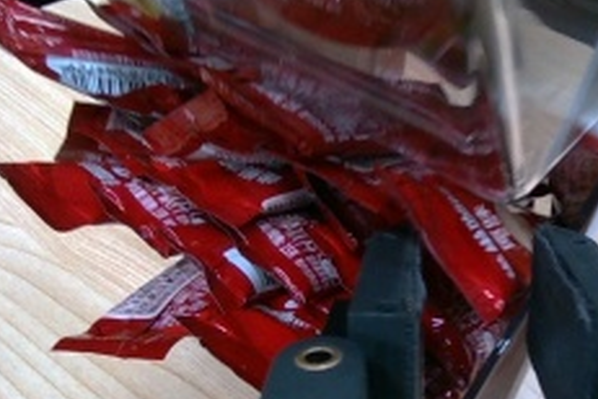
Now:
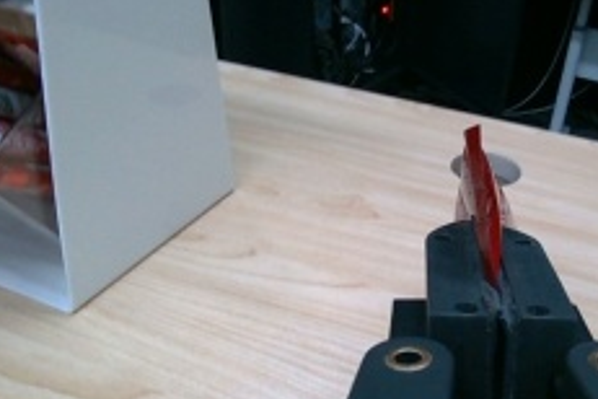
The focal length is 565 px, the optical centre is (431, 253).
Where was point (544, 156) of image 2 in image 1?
out of view
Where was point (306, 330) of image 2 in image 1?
out of view
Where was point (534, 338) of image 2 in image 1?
on the gripper
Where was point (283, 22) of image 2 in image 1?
out of view
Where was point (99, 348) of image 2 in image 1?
out of view
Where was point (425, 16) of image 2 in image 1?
out of view
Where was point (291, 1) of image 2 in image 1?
out of view
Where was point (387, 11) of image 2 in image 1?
out of view
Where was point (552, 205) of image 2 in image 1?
out of view
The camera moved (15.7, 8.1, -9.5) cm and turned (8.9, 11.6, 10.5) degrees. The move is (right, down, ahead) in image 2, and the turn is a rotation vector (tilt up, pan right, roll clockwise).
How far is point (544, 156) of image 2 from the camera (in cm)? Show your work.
Match in image 1: out of view, so can't triangulate
Depth by eye ~ 42.4 cm
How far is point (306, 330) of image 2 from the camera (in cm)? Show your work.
Match in image 1: out of view, so can't triangulate
Depth by eye ~ 26.3 cm
